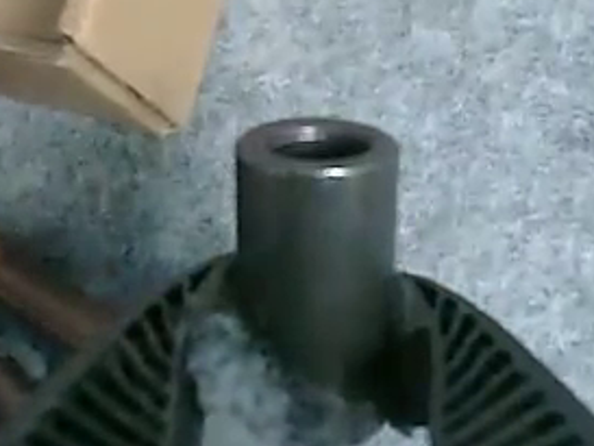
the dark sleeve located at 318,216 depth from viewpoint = 10.6 cm
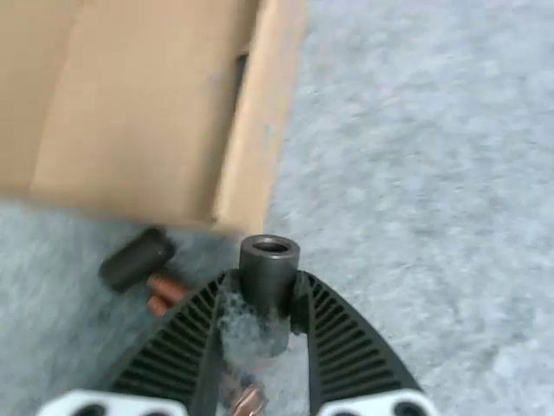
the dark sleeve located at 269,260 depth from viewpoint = 11.0 cm
